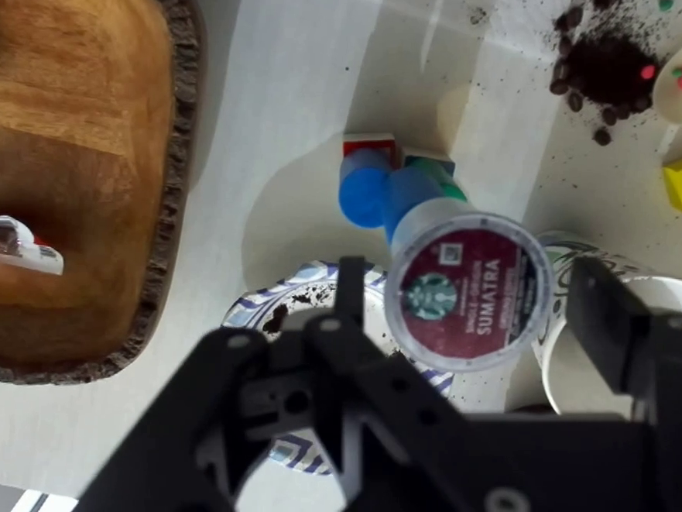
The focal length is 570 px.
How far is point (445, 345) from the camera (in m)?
0.178
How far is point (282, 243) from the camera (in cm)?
36.3
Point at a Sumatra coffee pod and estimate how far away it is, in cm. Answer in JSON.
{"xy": [469, 276], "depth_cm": 17.2}
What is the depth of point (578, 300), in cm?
16.0
